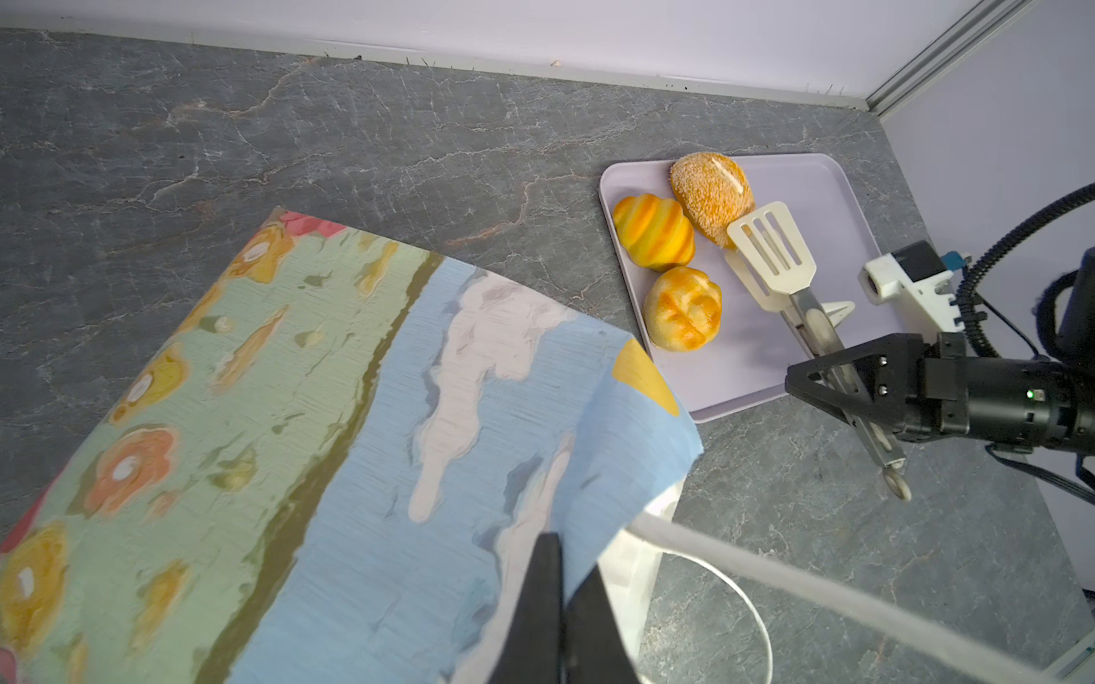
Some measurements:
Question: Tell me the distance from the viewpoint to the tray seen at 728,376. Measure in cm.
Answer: 40.1

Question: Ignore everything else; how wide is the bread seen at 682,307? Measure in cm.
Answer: 7.1

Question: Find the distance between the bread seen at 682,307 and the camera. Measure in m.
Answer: 0.356

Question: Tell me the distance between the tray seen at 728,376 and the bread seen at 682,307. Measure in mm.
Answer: 100

